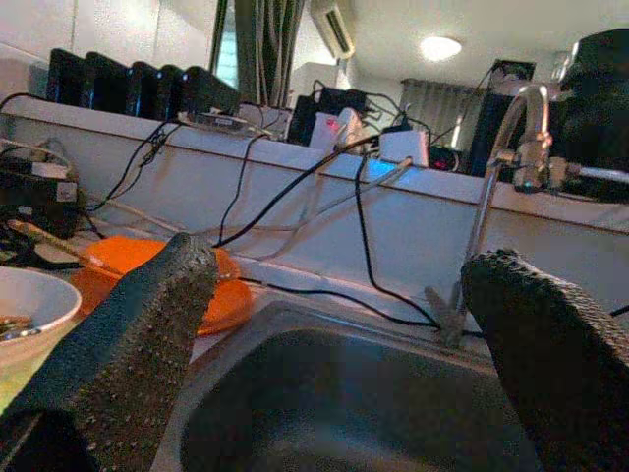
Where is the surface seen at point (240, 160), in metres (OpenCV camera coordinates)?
(-0.115, -0.114, 0.620)

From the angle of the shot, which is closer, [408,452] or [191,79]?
[408,452]

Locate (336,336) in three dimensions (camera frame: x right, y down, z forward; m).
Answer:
(0.030, 0.135, 0.516)

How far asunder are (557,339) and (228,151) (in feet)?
1.94

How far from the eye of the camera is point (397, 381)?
505mm

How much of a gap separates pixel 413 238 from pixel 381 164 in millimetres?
115

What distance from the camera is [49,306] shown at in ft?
1.03

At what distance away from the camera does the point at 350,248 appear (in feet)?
1.96

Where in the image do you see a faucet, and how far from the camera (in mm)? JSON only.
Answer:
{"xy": [490, 177], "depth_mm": 490}

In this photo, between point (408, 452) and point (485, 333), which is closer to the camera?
point (485, 333)

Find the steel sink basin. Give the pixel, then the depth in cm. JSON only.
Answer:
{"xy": [344, 412], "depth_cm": 51.8}

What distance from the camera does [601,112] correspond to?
552 millimetres

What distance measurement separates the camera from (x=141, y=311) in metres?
0.07

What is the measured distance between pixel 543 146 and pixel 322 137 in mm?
364

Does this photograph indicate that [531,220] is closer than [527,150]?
No

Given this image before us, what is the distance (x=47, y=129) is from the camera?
71.8 centimetres

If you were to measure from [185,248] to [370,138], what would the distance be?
523 mm

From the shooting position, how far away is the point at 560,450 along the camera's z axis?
0.07m

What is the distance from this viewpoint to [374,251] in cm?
58.4
